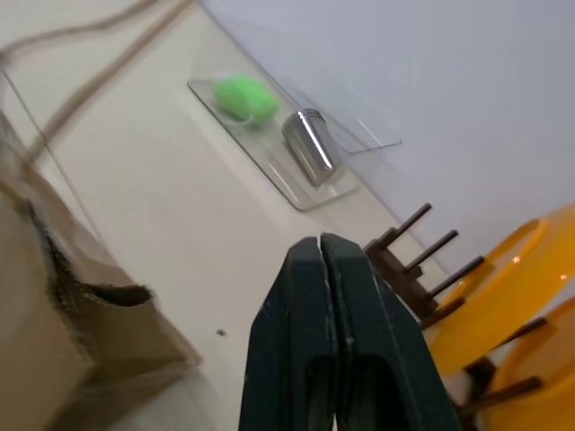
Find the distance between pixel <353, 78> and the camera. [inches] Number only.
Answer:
20.6
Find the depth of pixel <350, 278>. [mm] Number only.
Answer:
71
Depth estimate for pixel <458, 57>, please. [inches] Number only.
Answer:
17.7
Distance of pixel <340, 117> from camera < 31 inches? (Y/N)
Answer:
Y
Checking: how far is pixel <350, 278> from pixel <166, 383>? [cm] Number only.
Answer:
18.4
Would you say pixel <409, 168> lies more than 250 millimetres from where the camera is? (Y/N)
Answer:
Y
